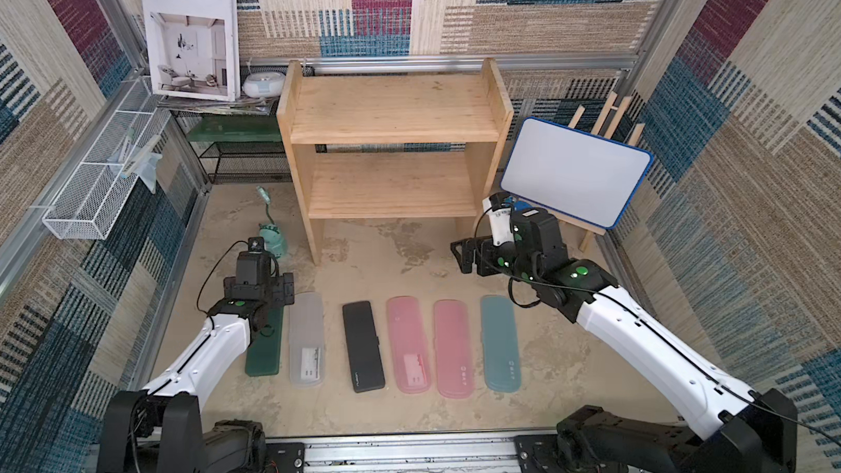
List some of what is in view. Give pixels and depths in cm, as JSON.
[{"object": "plain pink pencil case", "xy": [454, 359], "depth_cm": 87.6}, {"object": "black pencil case", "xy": [363, 342], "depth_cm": 88.5}, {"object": "black wire rack green top", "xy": [233, 149], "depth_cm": 117.1}, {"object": "blue framed whiteboard", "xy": [545, 153], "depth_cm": 96.9}, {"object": "white wire mesh basket", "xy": [87, 208], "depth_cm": 71.2}, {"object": "wooden shelf unit", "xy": [357, 145], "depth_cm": 118.5}]
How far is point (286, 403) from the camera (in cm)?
83.2
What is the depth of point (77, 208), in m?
0.708
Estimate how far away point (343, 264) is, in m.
1.048
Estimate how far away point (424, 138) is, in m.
0.701
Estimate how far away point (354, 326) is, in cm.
91.2
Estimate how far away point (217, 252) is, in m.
1.067
